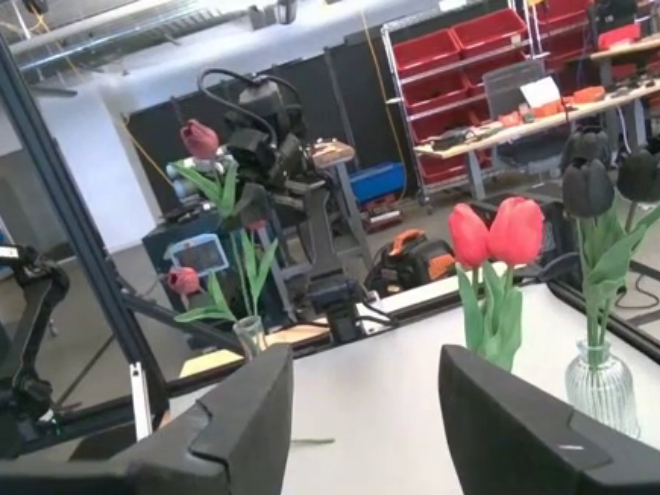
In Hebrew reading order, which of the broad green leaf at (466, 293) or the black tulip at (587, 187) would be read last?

The broad green leaf

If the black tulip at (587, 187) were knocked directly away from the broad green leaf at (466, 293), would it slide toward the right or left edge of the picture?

Right

